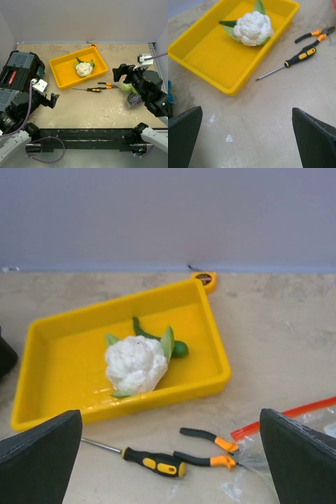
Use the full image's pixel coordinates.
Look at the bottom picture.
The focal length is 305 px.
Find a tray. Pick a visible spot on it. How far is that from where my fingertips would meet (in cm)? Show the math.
Where the fingertips would meet: pixel (168, 414), depth ≈ 14.6 cm
Tray: pixel (55, 351), depth ≈ 65.5 cm
Forward = object depth - fingertip depth = 65.5 - 14.6 = 50.9 cm
Right of the fingertips ≈ -25.4 cm
Down from the fingertips ≈ -1.2 cm
Straight-line distance = √(forward² + right² + down²) = √(50.9² + (-25.4)² + (-1.2)²) = 56.9 cm
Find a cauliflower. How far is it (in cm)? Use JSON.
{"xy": [135, 363], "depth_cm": 49.8}
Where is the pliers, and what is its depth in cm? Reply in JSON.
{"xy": [211, 462], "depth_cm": 44.5}
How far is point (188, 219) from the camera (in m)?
0.650
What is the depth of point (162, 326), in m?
0.637
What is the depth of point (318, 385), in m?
0.496
